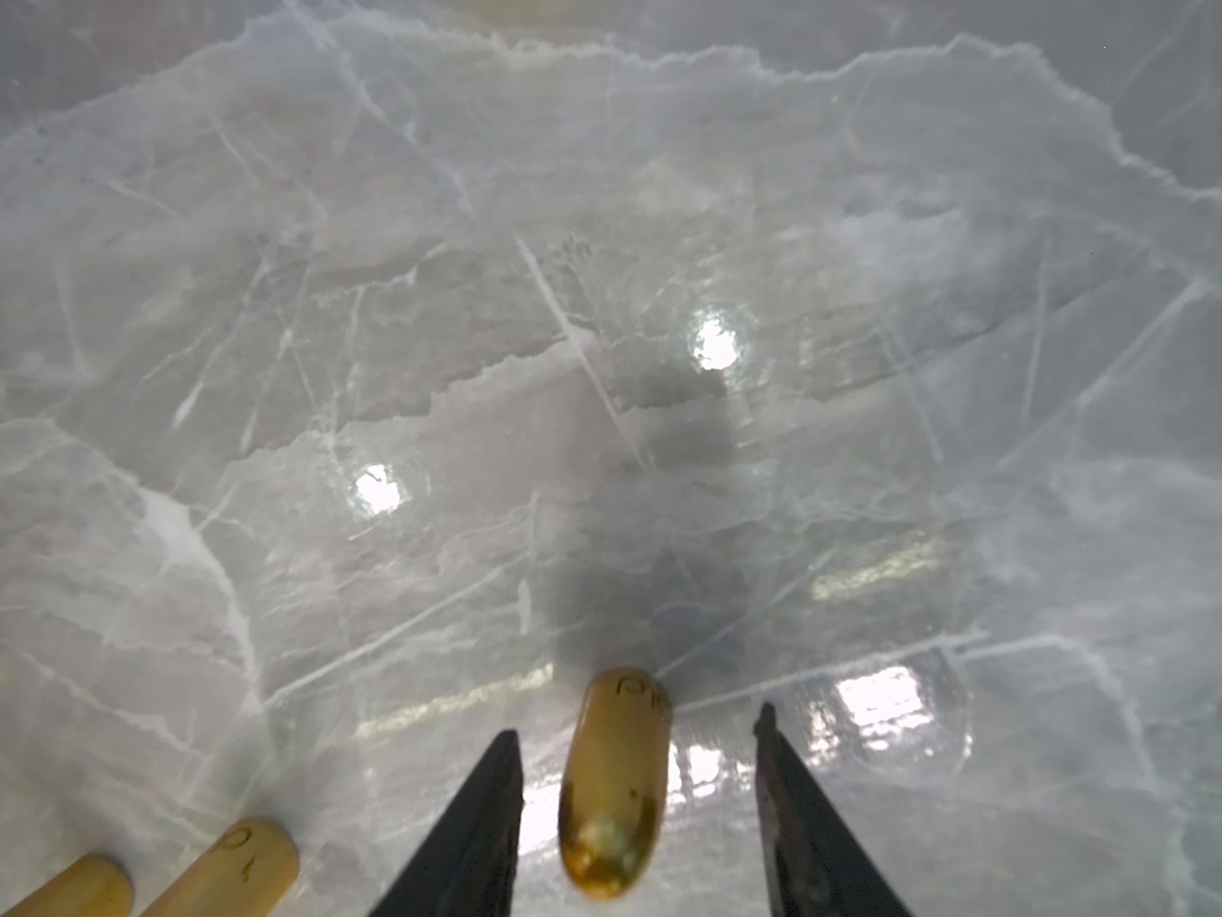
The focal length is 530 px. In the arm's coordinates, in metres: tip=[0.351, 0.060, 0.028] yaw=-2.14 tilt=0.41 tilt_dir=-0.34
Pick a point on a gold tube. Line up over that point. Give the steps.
Gold tube: pixel (225, 892)
Where the gripper would land: (643, 759)
Offset right in the image ≈ -0.086 m
Offset up in the image ≈ -0.035 m
Image right, in the arm's axes = (cos(yaw), sin(yaw)) = (cos(-2.14), sin(-2.14)) = (-0.539, -0.842)
Image up, in the arm's axes = (-sin(yaw), cos(yaw)) = (0.842, -0.539)
Move = offset right × image right + offset up × image up = -0.086 × (-0.539, -0.842) + (-0.035) × (0.842, -0.539) = (0.017, 0.091) m
Goal = tip + move = (0.351, 0.060) + (0.017, 0.091) = (0.368, 0.151) m
Distance to move = √(0.017² + 0.091²) = 0.093 m
Lined up before the move (within 0.02 m)? 0.093 ≥ 0.02, so no
